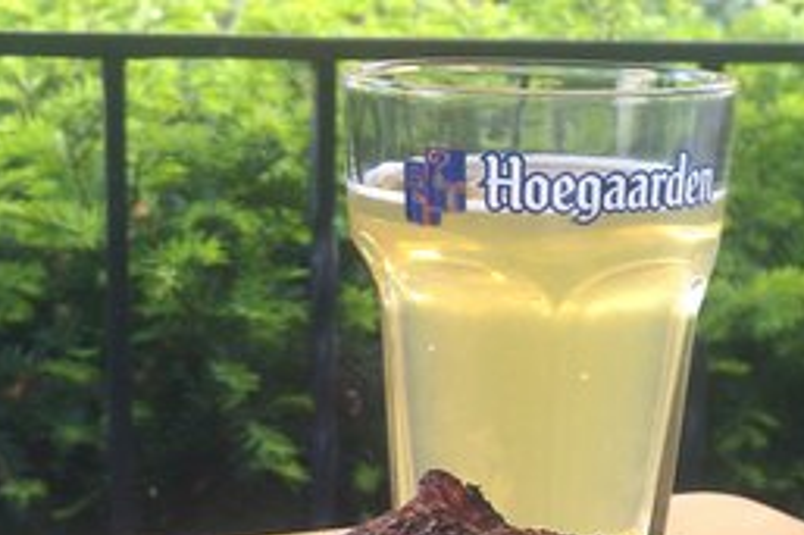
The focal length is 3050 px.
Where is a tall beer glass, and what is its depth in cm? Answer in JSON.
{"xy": [539, 273], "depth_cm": 75.2}
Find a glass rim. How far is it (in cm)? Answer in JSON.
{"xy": [536, 70], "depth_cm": 75.3}
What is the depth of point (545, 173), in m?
0.728
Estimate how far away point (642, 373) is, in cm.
79.5
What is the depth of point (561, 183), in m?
0.726
